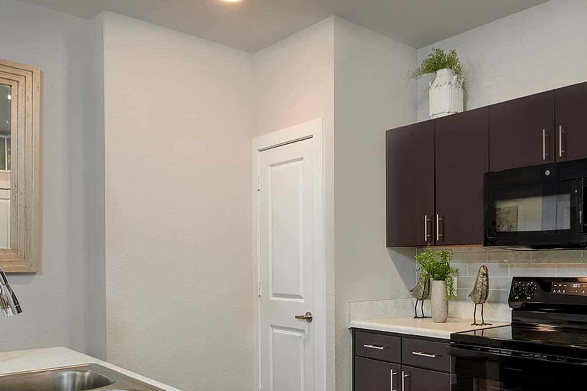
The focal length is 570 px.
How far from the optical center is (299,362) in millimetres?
3440

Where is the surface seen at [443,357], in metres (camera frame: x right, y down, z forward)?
(0.76, 0.82, 2.75)

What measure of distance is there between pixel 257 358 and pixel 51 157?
5.66ft

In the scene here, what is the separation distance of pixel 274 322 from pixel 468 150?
5.33 ft

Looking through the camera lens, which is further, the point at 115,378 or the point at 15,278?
the point at 15,278

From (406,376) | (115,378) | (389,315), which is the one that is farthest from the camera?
(389,315)

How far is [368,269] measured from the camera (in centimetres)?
342

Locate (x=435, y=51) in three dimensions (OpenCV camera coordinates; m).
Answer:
(0.89, -0.88, 3.55)

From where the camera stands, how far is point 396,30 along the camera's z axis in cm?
359

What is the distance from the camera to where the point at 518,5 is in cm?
317

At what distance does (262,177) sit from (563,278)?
6.57 feet

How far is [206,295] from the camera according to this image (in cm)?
370

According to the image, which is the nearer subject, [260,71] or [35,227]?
[35,227]

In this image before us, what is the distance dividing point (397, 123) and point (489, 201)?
982mm

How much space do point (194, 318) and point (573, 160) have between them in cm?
238

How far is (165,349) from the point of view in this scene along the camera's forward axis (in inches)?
137

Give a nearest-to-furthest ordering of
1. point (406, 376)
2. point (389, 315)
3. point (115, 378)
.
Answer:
1. point (115, 378)
2. point (406, 376)
3. point (389, 315)

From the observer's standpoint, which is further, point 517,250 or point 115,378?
point 517,250

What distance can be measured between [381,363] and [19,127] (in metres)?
2.34

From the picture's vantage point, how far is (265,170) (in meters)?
3.87

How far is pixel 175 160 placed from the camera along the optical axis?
3669 millimetres

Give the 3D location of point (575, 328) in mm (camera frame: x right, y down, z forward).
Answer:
(1414, 665, 2650)

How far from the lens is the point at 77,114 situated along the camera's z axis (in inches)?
142
